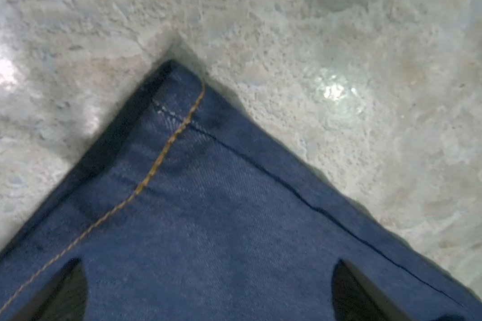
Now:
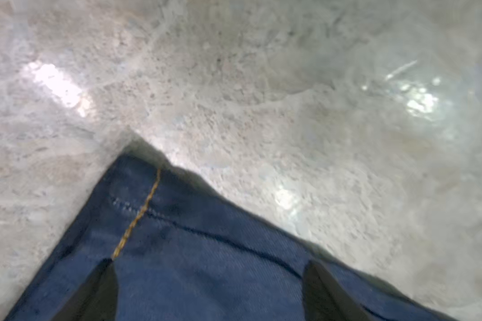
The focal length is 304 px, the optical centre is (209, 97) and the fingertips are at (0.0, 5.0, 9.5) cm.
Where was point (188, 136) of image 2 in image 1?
[234, 47]
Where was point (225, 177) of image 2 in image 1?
[258, 96]
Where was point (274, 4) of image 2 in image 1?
out of view
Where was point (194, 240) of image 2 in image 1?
[227, 158]
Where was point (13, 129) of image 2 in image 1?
[45, 18]
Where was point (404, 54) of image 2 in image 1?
out of view
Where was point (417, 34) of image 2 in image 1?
out of view
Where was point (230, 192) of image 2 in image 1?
[259, 113]
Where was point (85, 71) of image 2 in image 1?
out of view
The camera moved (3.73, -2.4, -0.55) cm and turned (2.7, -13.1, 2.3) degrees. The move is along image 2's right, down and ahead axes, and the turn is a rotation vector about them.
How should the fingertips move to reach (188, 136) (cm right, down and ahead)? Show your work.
In image 1: (234, 47)
Lens distortion: small
Corrected for the turn = (234, 47) rotated by (-2.7, 13.1, -2.3) degrees = (304, 57)
Shift in x = 304 - 188 = 116 px
Pixels from centre = 304 - 209 = 95 px
Depth = (focal length * move right - pixels from centre * move ahead) / shift = (304 * 3.73 - 95 * (-0.55)) / 116 = (1133.92 - (-52.25)) / 116 = 1186.17 / 116 = 10.2 cm
Right of the camera = (x - centre x) * depth / focal length = (188 - 209) * 10.2 / 304 = -0.7 cm
Down from the camera = (y - centre y) * depth / focal length = (136 - 97) * 10.2 / 304 = 1.3 cm
From the fingertips = (right, down, depth) - fingertips = (-0.7, 1.3, 10.2) - (0.0, 5.0, 9.5) = (-0.7, -3.7, 0.7) cm
Between the fingers? no
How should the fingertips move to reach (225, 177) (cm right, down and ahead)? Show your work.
In image 1: (258, 96)
Lens distortion: small
Corrected for the turn = (258, 96) rotated by (-2.7, 13.1, -2.3) degrees = (334, 107)
Shift in x = 334 - 225 = 109 px
Pixels from centre = 334 - 209 = 125 px
Depth = (focal length * move right - pixels from centre * move ahead) / shift = (304 * 3.73 - 125 * (-0.55)) / 109 = (1133.92 - (-68.75)) / 109 = 1202.67 / 109 = 11.0 cm
Right of the camera ≈ 0.6 cm
Down from the camera ≈ 2.7 cm
From the fingertips = (right, down, depth) - fingertips = (0.6, 2.7, 11.0) - (0.0, 5.0, 9.5) = (0.6, -2.3, 1.5) cm
Between the fingers? no
